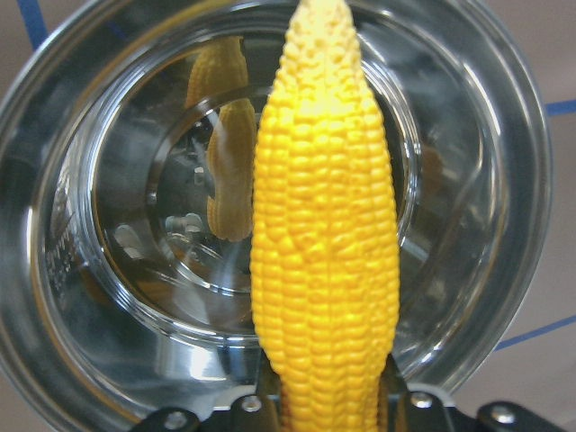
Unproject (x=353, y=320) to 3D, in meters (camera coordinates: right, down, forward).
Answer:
(0.018, 0.030, 0.120)

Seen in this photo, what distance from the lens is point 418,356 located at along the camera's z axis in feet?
0.76

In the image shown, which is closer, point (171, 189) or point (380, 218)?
point (380, 218)

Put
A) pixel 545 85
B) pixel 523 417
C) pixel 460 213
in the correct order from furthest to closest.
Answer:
pixel 545 85, pixel 460 213, pixel 523 417

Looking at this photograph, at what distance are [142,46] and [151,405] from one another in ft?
0.52

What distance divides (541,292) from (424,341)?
25.6 centimetres

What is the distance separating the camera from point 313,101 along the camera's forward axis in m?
0.11

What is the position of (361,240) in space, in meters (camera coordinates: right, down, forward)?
(0.019, 0.007, 0.114)

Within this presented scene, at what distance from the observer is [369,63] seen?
0.679 feet

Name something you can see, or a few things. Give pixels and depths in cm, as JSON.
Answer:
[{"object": "corn", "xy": [325, 233], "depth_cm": 11.4}, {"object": "steel bowl", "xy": [117, 271], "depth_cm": 23.8}]

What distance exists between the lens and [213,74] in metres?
0.21

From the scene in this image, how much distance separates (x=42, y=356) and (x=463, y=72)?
0.20 m

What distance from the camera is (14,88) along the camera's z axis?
0.12 meters

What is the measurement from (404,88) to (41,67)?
159 millimetres

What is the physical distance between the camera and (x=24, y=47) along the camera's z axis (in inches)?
8.99

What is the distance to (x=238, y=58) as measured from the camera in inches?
8.13

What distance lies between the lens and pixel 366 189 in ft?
0.37

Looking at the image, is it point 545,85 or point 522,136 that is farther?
point 545,85
